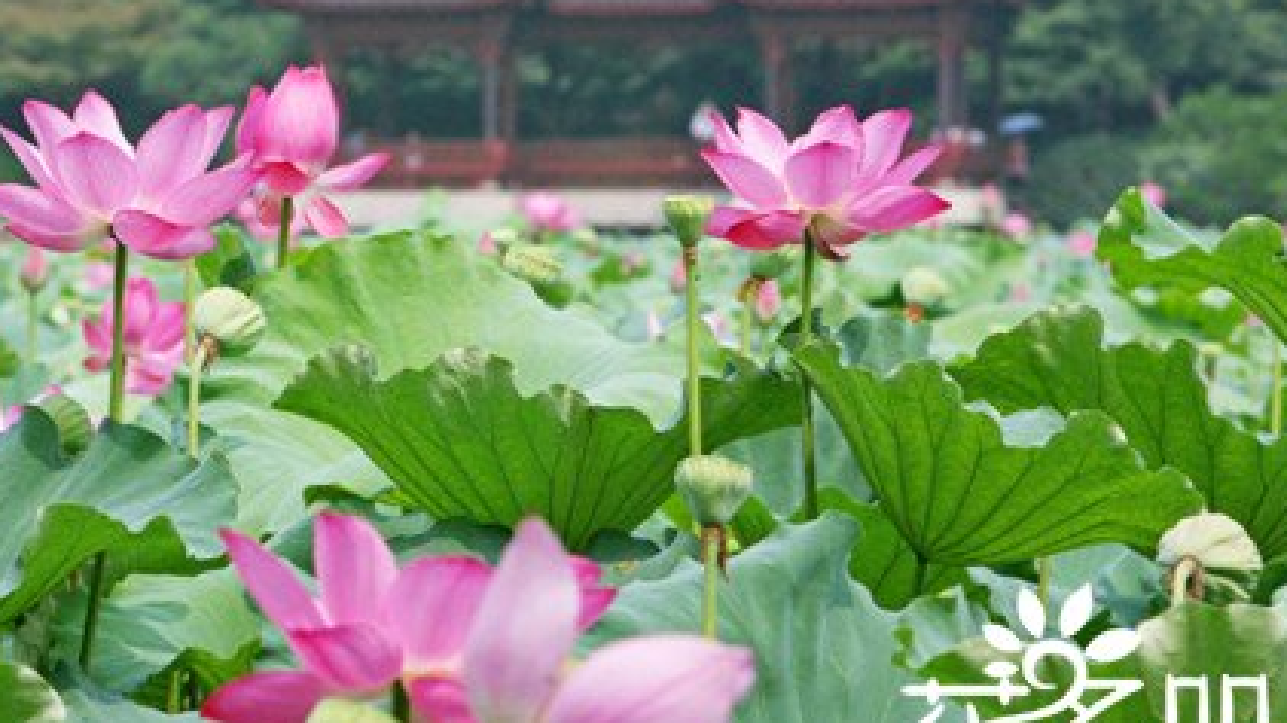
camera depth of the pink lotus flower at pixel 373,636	2.4 m.
